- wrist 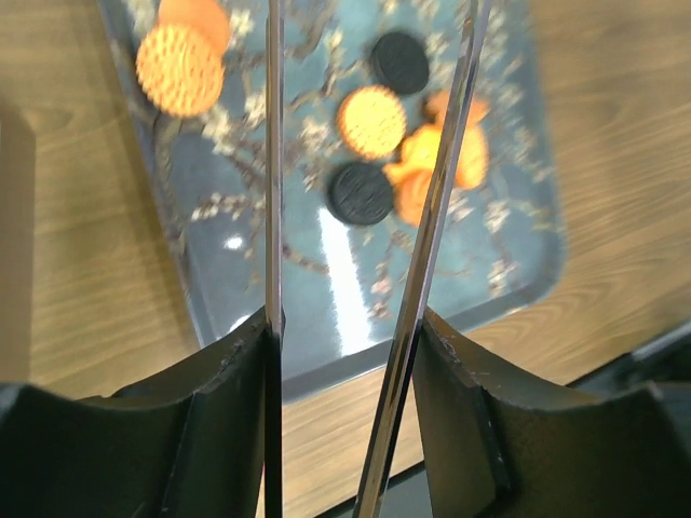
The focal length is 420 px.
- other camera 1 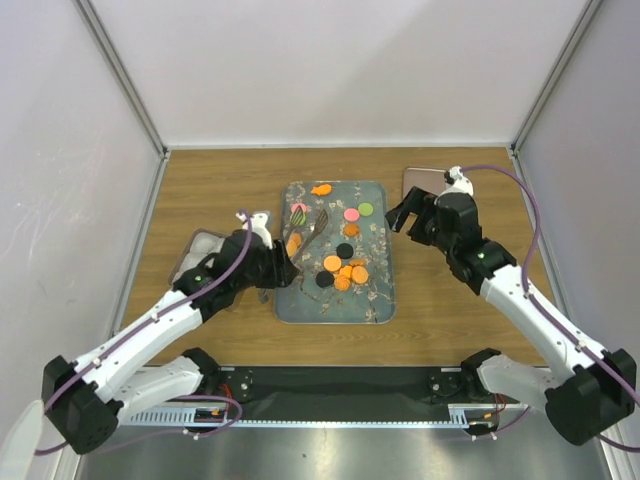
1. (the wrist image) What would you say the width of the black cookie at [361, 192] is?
0.047 m
